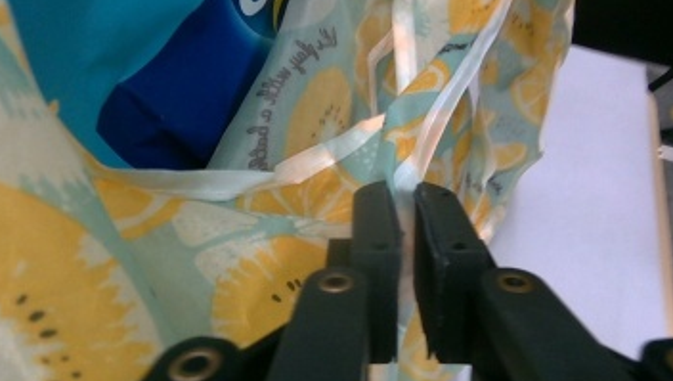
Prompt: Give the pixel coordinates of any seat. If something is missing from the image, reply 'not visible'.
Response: not visible

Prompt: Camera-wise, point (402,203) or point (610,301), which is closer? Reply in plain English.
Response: Of point (402,203) and point (610,301), the shallower in depth is point (402,203).

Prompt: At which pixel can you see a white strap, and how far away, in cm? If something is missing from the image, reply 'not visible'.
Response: (406,167), 11 cm

